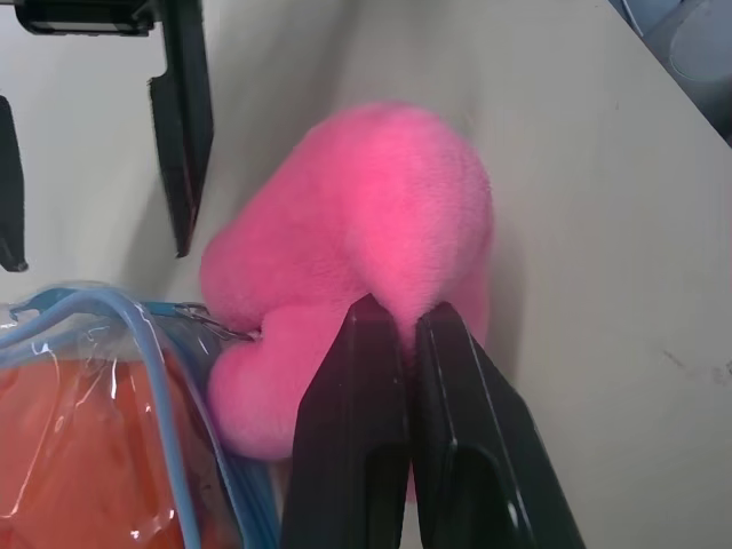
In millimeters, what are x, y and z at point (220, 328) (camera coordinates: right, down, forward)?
(-46, 17, 144)

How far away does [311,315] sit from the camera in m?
0.110

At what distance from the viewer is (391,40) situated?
0.715 feet

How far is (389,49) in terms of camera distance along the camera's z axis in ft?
0.710

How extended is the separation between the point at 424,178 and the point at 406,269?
0.018 meters

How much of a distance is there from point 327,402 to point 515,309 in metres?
0.110

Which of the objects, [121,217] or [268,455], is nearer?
[268,455]

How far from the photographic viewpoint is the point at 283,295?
11.6 centimetres

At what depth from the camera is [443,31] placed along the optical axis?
211 mm

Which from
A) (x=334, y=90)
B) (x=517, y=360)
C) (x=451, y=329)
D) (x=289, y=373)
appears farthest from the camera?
(x=334, y=90)

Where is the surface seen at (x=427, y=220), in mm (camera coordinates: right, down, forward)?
(11, -10, 81)

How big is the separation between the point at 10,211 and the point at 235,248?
0.221 ft

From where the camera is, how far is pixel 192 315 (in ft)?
0.490

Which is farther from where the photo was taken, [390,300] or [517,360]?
[517,360]

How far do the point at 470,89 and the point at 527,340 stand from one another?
4.42 inches

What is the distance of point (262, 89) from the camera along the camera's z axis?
0.225 metres

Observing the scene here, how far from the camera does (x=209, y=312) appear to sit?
14.4 cm

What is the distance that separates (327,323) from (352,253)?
21 millimetres

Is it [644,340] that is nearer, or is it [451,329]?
[451,329]

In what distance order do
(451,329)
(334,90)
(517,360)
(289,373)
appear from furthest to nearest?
(334,90) → (517,360) → (289,373) → (451,329)

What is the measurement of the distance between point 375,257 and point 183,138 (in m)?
0.081

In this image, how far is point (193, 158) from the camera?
13.5 cm

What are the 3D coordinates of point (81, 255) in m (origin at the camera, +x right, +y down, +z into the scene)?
(-0.137, -0.010, 0.215)
